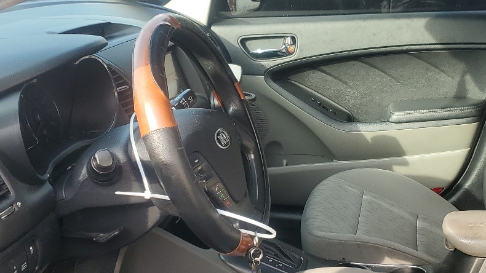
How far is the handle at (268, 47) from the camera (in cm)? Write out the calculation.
Opposite edges: (241, 45), (296, 42)
Actual size: about 15.8 cm
Size in the image = sqrt((296 - 241)^2 + (45 - 42)^2) = 55 px
Focal length: about 740 px
Depth = focal length * actual size / size in the image = 740 * 15.8 / 55 = 212.6 cm
